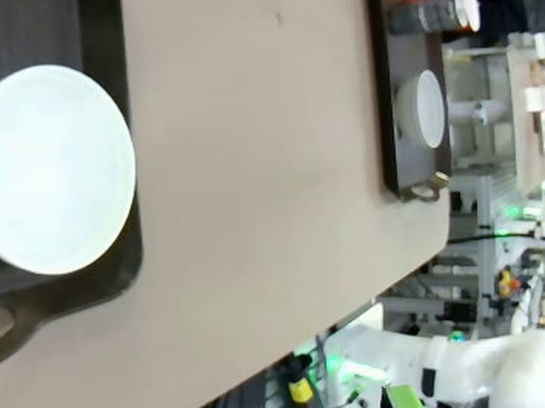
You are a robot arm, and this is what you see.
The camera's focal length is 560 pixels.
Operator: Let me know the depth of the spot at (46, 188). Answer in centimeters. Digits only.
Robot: 27.8
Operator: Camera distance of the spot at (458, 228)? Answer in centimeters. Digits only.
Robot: 238.7
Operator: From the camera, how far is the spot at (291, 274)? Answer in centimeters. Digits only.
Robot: 59.1
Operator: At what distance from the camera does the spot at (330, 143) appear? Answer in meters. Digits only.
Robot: 0.667
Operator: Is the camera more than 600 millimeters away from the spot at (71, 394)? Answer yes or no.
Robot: No.
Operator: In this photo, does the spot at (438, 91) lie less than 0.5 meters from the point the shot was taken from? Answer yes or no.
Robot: No.
